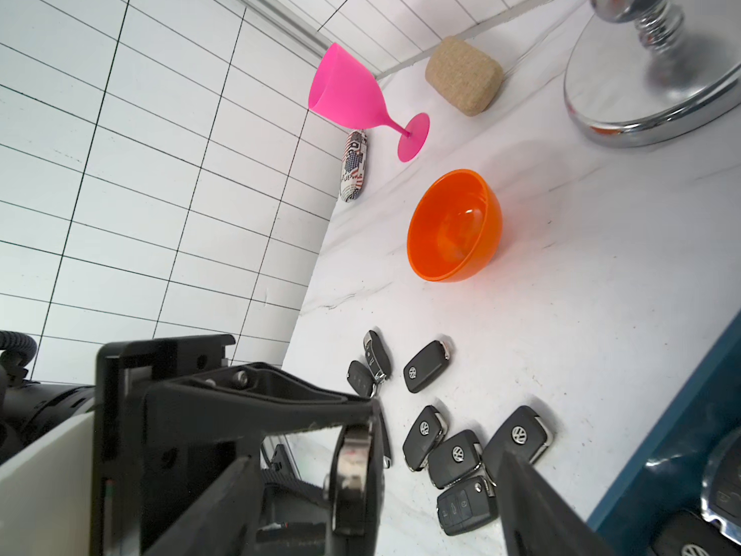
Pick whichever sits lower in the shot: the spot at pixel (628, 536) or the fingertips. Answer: The spot at pixel (628, 536).
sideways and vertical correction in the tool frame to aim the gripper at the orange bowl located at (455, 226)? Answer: 8.8 cm right and 2.8 cm down.
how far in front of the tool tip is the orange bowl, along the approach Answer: 30.8 cm.
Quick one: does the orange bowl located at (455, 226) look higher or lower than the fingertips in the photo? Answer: Higher.
